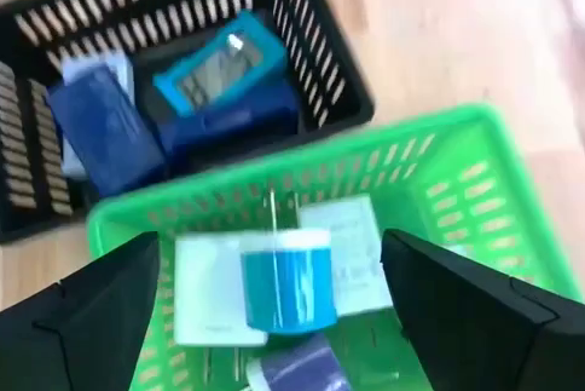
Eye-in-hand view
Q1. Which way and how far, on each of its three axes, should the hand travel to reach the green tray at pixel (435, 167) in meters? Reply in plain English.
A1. 0.071 meters to the right, 0.004 meters up and 0.063 meters forward in the hand's frame.

